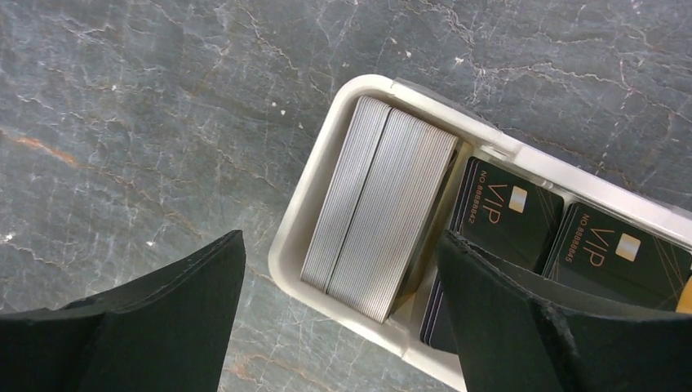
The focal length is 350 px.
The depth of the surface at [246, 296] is 0.23 meters.
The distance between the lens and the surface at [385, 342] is 0.15 meters.
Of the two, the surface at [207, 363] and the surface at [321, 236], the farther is the surface at [321, 236].
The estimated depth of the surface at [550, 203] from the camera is 0.17 meters.
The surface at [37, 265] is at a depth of 0.27 meters.
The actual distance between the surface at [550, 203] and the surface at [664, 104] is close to 0.07 meters.
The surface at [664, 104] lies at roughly 0.16 meters from the camera.
